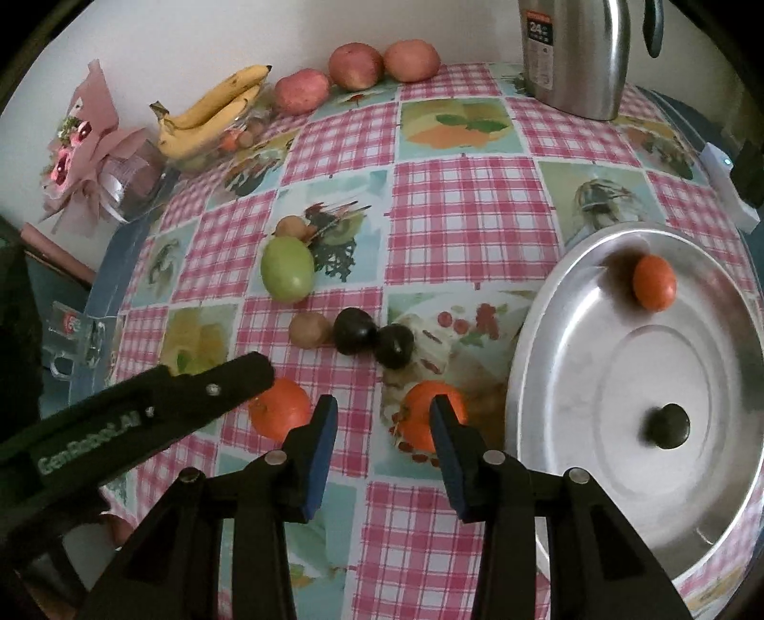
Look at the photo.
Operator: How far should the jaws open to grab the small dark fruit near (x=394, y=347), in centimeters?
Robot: 2.1
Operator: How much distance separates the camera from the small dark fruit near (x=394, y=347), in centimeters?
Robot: 15.8
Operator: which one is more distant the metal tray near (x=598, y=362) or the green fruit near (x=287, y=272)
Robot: green fruit
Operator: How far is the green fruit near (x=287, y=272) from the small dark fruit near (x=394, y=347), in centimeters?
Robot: 8.7
